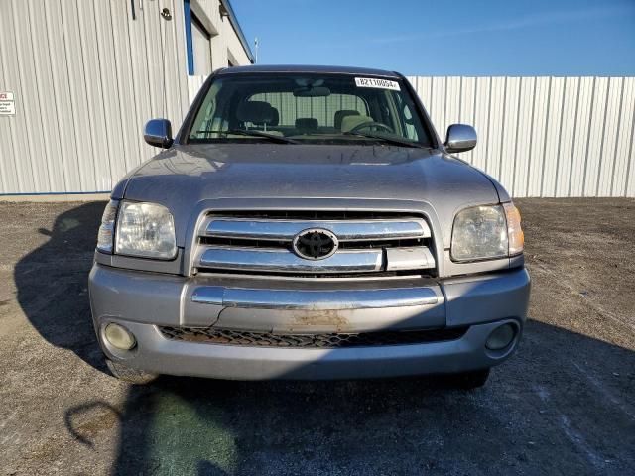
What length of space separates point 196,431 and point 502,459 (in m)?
1.36

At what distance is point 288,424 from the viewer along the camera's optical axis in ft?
7.29

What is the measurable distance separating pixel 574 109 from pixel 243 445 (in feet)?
31.6

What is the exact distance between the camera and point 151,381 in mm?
2443

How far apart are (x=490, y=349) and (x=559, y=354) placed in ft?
4.14

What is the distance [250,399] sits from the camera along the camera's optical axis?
2426 mm

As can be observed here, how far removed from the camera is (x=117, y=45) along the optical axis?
8117 mm

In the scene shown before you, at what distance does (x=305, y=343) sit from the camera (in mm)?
1922

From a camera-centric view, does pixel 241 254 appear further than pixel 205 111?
No

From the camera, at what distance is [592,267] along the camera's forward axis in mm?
4996

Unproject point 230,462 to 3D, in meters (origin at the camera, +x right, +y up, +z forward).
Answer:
(-0.36, -0.94, 1.95)

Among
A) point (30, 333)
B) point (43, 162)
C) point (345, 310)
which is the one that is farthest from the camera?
point (43, 162)

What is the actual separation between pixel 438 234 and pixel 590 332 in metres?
2.12

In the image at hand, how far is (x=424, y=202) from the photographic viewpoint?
1.99 metres

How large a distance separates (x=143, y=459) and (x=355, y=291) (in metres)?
1.15

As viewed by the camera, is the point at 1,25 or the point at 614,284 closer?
the point at 614,284

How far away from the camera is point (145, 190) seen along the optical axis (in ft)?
6.77

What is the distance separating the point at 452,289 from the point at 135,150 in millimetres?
7862

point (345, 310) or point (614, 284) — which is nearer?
point (345, 310)

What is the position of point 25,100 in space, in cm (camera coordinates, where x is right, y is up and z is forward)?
(-512, 241, 819)

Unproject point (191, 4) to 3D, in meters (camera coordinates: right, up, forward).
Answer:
(-2.54, 4.72, 9.45)

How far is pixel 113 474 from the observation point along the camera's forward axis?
6.16 feet

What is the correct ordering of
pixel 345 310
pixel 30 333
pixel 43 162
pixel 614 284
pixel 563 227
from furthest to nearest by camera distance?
pixel 43 162, pixel 563 227, pixel 614 284, pixel 30 333, pixel 345 310
